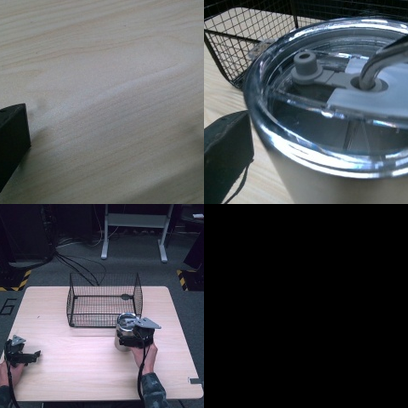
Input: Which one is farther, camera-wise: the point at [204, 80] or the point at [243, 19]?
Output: The point at [243, 19].
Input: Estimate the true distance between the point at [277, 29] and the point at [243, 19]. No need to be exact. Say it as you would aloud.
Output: Thirteen centimetres.
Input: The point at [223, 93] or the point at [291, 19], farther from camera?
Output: The point at [291, 19].
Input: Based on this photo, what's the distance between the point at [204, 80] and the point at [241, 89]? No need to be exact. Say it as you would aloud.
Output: Nine centimetres.
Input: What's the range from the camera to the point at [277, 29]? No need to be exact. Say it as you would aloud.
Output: Forty-nine centimetres.
